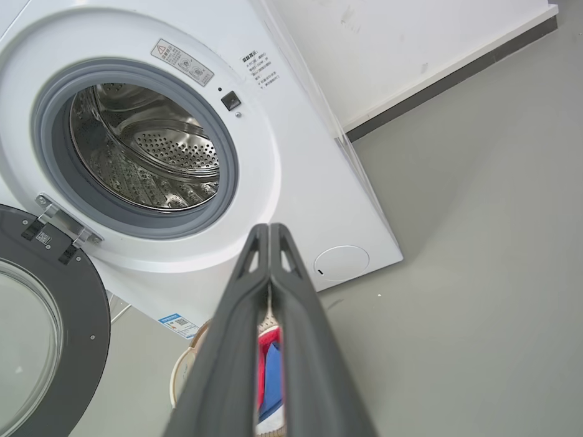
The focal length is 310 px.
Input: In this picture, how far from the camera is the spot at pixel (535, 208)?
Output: I'd say 61.2 cm.
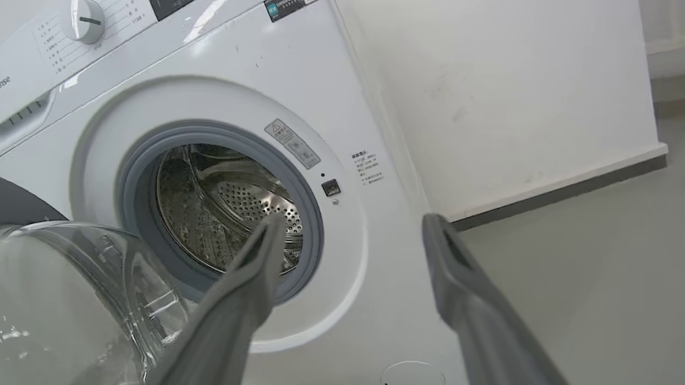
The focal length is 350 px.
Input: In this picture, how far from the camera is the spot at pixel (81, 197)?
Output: I'd say 56.4 cm.
